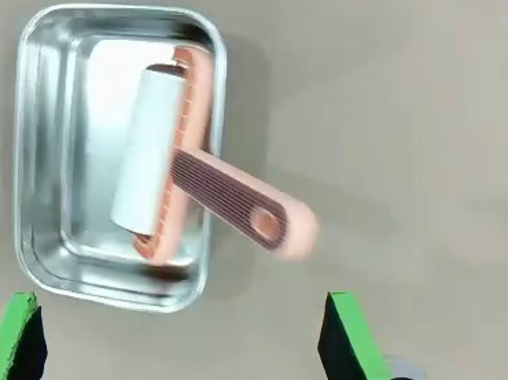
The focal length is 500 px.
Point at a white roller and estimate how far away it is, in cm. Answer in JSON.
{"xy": [135, 200], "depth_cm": 30.7}
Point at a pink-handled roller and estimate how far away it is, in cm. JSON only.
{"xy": [166, 170], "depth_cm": 29.4}
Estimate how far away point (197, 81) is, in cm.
27.9
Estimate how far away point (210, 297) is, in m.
0.36
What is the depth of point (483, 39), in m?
0.30
